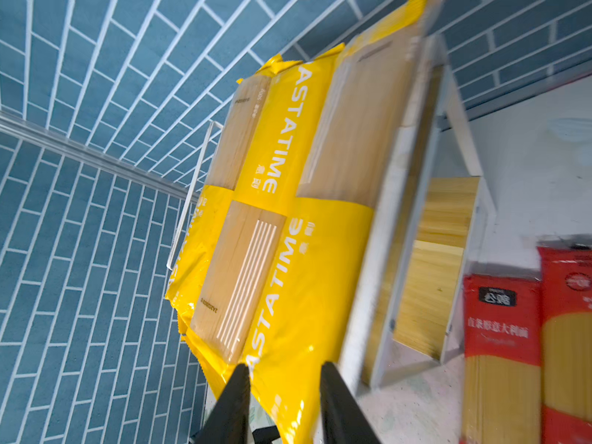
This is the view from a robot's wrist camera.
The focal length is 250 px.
camera-to-point column 164, row 58 distance: 41 cm.
viewer distance to point column 546, row 73: 42 cm.
which farther point column 565, row 55 vs point column 165, row 216: Point column 165, row 216.
point column 9, row 113 z-depth: 52 cm.
depth to point column 37, row 371: 51 cm.
point column 162, row 29 range from camera: 36 cm.
